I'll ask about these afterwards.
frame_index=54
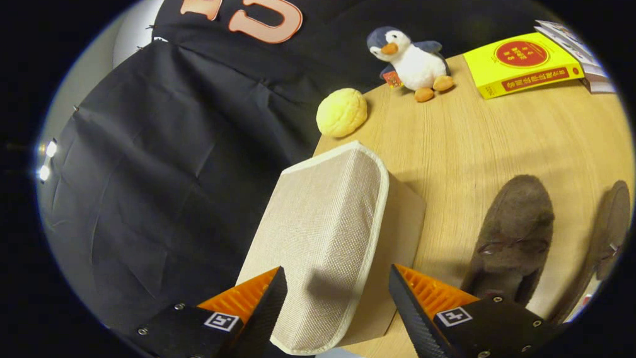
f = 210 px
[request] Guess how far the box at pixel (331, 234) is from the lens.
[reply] about 170 millimeters
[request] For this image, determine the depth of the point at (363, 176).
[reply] about 203 millimeters
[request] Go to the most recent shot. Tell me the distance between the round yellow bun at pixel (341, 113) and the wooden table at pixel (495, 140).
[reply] about 389 millimeters
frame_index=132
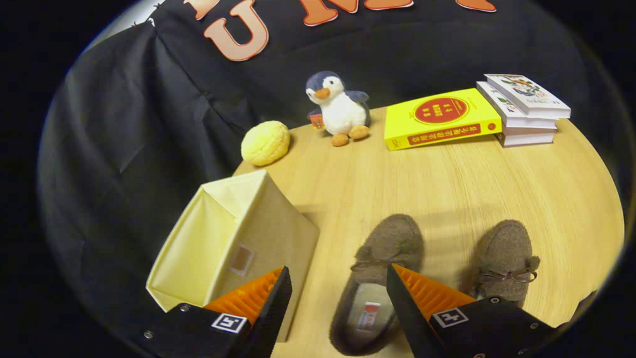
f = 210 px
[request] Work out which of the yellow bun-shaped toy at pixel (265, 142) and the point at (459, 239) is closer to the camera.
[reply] the point at (459, 239)
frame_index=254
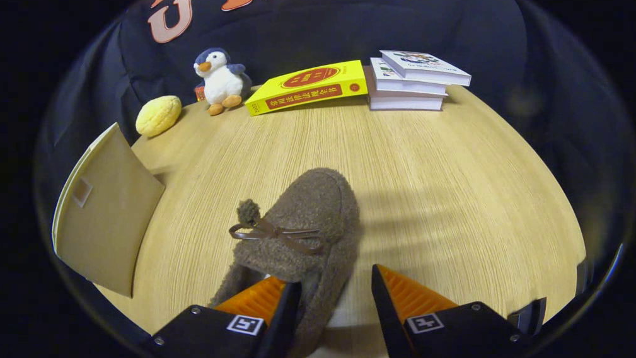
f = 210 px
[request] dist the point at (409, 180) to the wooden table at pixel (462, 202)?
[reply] about 76 millimeters
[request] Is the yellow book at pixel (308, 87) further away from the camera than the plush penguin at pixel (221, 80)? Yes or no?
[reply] no
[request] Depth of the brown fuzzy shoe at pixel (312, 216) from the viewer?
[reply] about 153 millimeters
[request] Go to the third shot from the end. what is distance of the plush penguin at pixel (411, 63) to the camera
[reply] about 351 millimeters
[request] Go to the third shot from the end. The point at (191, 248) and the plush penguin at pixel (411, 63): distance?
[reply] about 1008 millimeters
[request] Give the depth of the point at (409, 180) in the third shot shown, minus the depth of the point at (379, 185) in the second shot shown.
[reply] -137 millimeters
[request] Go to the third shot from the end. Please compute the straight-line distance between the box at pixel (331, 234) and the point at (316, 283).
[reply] about 50 millimeters
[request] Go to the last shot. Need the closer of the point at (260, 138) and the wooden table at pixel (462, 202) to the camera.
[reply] the wooden table at pixel (462, 202)
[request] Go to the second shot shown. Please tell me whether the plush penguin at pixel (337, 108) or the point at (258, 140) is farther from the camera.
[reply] the point at (258, 140)
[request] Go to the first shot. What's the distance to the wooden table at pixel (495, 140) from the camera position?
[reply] about 230 millimeters
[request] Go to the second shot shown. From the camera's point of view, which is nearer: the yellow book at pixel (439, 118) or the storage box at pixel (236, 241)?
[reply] the storage box
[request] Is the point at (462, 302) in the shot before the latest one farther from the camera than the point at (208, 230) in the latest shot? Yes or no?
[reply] no
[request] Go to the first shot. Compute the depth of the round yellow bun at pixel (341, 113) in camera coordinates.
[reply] about 529 millimeters
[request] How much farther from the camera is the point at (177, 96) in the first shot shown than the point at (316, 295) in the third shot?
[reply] 650 millimeters
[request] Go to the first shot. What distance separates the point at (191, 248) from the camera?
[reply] about 692 millimeters
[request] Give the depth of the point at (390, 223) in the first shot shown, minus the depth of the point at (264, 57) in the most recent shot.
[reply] -360 millimeters
